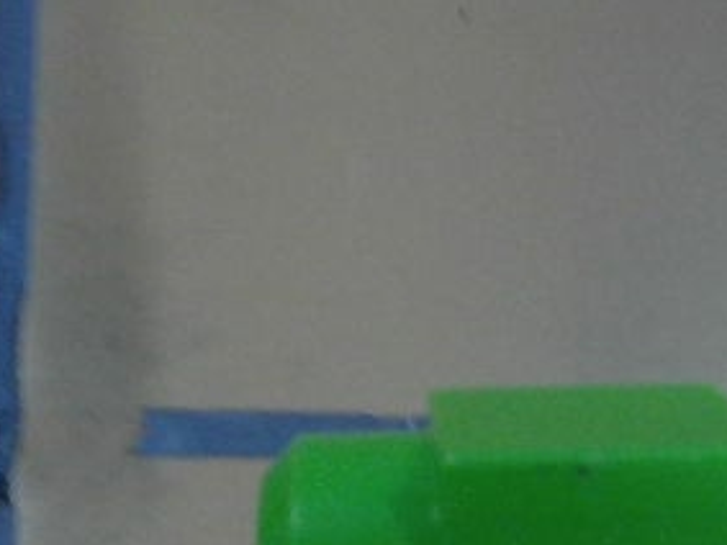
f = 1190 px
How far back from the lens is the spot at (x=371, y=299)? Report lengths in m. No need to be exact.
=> 0.26
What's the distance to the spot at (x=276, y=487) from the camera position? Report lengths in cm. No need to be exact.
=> 13
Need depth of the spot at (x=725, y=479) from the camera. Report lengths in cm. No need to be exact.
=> 11
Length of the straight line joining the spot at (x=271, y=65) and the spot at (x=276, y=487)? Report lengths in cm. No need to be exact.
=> 14
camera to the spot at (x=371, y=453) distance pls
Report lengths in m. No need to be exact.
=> 0.13
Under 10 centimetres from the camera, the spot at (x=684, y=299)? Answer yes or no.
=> no
